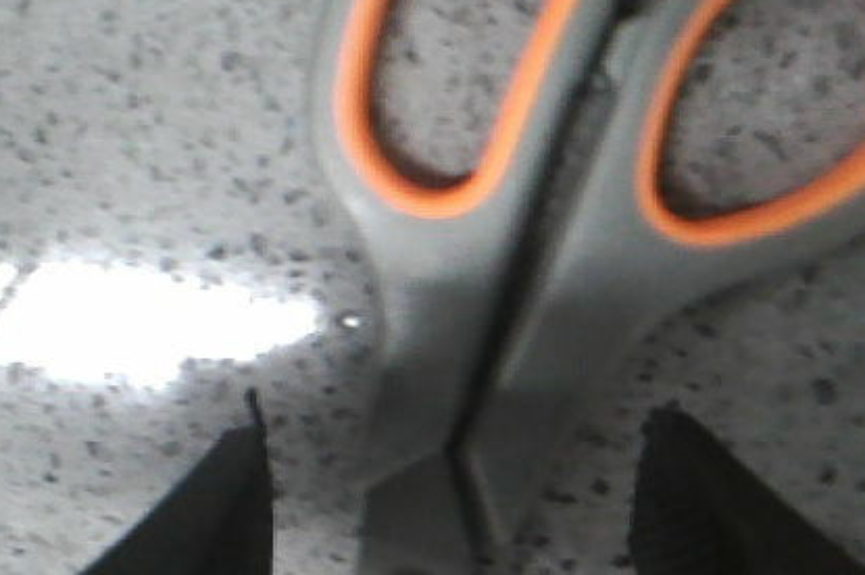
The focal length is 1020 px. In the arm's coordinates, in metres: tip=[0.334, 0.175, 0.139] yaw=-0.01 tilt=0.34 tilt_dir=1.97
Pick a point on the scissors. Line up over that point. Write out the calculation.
Scissors: at (488, 378)
Going straight down, the gripper lands at: (483, 456)
Gap right in the picture ≈ 0.001 m
Gap up in the picture ≈ 0.010 m
Picture right, in the arm's axes = (cos(yaw), sin(yaw)) = (cos(-0.01), sin(-0.01)) = (1.000, -0.010)
Picture up, in the arm's axes = (-sin(yaw), cos(yaw)) = (0.010, 1.000)
Move = gap right * picture right + gap up * picture up = 0.001 * (1.000, -0.010) + 0.010 * (0.010, 1.000) = (0.001, 0.010) m
New position = tip + move = (0.334, 0.175) + (0.001, 0.010) = (0.335, 0.185) m
Length of the move = sqrt(0.001^2 + 0.010^2) = 0.010 m
Already lined up (within 0.02 m)? 0.010 < 0.02, so yes
